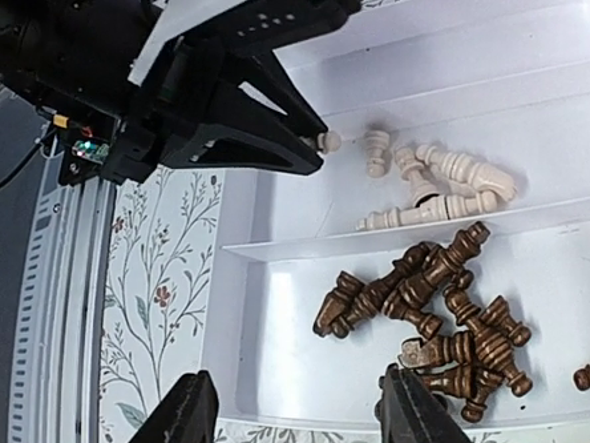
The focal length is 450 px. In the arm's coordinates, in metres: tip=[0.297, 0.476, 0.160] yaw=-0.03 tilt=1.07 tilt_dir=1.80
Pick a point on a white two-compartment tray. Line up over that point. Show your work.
White two-compartment tray: at (465, 48)
Spot straight below the gripper: (418, 398)
Offset right in the image ≈ 0.069 m
Offset up in the image ≈ 0.215 m
Image right, in the arm's axes = (cos(yaw), sin(yaw)) = (cos(-0.03), sin(-0.03)) = (1.000, -0.030)
Image up, in the arm's axes = (-sin(yaw), cos(yaw)) = (0.030, 1.000)
Move = offset right × image right + offset up × image up = 0.069 × (1.000, -0.030) + 0.215 × (0.030, 1.000) = (0.075, 0.213) m
Target = tip + move = (0.297, 0.476) + (0.075, 0.213) = (0.372, 0.689) m
Distance to move = √(0.075² + 0.213²) = 0.226 m
Already lined up (within 0.02 m)? 0.226 ≥ 0.02, so no
